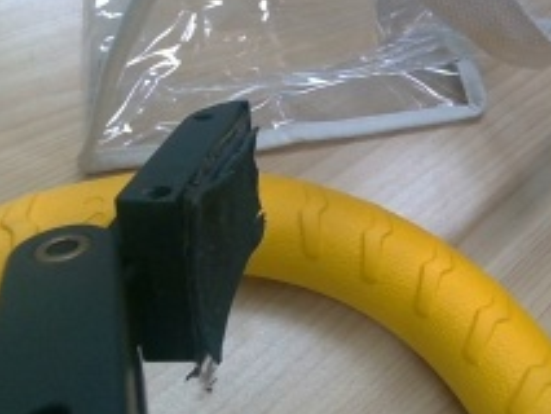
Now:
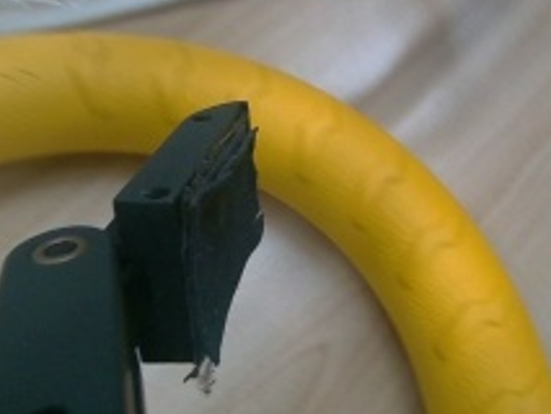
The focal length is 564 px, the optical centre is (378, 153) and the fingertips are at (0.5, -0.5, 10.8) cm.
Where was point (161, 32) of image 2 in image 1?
[279, 169]
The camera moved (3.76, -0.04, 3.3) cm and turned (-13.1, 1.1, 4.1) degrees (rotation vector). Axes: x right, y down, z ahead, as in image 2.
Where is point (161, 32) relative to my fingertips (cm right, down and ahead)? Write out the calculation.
Match in image 1: (279, 169)
Lens distortion: small
Corrected for the turn = (279, 169) rotated by (13.1, -1.1, -4.1) degrees = (263, 46)
Parallax in x = 263 - 161 = 102 px
Pixels from centre = 263 - 378 = -115 px
Depth = (focal length × move right - pixels from centre × move ahead) / parallax = (564 × 3.76 - (-115) × 3.3) / 102 = (2120.64 - (-379.5)) / 102 = 2500.14 / 102 = 24.5 cm
Right of the camera = (x - centre x) × depth / focal length = (161 - 378) × 24.5 / 564 = -9.4 cm
Down from the camera = (y - centre y) × depth / focal length = (32 - 153) × 24.5 / 564 = -5.3 cm
Offset = (right, down, depth) - fingertips = (-9.4, -5.3, 24.5) - (0.5, -0.5, 10.8) = (-9.9, -4.8, 13.7) cm
Is that point where the fingertips would close? no
